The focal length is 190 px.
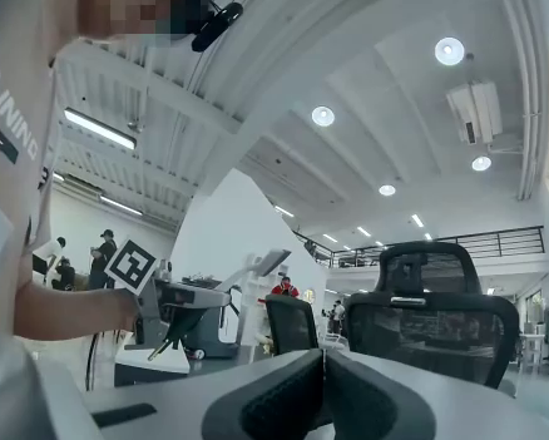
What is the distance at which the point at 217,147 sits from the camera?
2419 millimetres

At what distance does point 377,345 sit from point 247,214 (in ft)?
13.471

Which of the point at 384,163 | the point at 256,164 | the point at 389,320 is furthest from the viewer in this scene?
the point at 256,164

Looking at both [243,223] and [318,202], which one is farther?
[318,202]

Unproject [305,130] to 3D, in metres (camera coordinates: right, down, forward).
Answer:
(0.828, -2.726, 5.600)

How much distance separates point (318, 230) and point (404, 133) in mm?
4868

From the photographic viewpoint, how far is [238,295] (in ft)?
8.665

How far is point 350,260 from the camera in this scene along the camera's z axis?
662.8 cm

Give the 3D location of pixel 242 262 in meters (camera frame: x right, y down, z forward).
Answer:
(-0.692, 0.879, 3.990)

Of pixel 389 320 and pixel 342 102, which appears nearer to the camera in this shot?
pixel 389 320

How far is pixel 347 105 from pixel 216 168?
13.013 ft

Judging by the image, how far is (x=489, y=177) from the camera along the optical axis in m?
3.266

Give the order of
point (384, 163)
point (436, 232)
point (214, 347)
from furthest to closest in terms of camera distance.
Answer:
point (384, 163) → point (436, 232) → point (214, 347)

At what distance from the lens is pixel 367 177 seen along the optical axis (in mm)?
6386

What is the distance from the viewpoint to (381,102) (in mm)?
3982

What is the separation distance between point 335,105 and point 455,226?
4.948 meters

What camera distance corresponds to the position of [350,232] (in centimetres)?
763.2

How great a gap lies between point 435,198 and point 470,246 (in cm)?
199.6

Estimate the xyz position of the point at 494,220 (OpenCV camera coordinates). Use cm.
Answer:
(582.5, -33.8, 297.9)

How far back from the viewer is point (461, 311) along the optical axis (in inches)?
10.00

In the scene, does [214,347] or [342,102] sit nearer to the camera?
[214,347]

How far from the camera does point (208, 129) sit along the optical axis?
7.217 feet

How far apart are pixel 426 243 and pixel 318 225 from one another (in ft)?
25.460
